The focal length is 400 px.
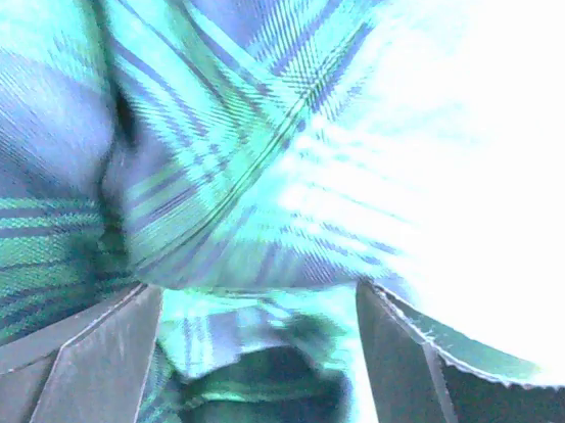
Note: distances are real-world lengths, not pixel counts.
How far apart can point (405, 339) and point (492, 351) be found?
1.9cm

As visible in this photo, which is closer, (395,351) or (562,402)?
(562,402)

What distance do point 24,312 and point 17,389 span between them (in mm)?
59

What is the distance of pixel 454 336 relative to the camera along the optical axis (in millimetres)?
90

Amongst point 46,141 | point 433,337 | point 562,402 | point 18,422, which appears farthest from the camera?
point 46,141

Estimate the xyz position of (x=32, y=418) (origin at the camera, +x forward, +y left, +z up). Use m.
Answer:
(0.069, 0.044, -0.037)

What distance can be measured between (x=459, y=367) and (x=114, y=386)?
0.085 metres

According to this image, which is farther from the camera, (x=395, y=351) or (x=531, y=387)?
(x=395, y=351)

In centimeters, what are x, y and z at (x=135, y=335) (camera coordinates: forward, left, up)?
(11.8, 4.4, -3.7)

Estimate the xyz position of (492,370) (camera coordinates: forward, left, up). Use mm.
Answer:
(67, -36, -27)

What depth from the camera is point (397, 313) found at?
105 millimetres

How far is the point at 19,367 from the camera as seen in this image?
0.068m

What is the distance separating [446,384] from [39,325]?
0.113 meters

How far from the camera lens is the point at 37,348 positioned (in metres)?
0.081

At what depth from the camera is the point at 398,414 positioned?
97mm

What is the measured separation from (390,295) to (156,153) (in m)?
0.085

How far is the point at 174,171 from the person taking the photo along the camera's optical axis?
5.07 inches

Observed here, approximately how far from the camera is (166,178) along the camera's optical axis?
12.9cm

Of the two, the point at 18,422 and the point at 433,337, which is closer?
the point at 18,422

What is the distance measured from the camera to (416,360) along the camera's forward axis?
8.5cm

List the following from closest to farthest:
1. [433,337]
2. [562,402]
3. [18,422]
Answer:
1. [562,402]
2. [18,422]
3. [433,337]

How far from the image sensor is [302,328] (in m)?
0.167

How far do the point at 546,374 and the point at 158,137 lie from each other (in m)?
0.114
